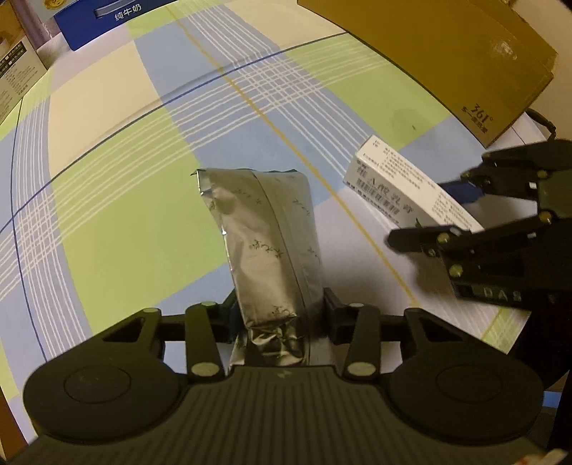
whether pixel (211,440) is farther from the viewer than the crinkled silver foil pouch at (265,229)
Nope.
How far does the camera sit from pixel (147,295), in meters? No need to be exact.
0.16 meters.
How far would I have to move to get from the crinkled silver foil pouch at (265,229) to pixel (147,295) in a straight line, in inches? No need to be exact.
4 inches.
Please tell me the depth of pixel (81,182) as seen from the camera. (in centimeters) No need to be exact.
18 centimeters.
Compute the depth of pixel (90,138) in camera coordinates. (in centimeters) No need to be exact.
20 centimeters.
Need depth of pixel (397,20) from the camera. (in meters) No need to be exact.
0.21 meters.
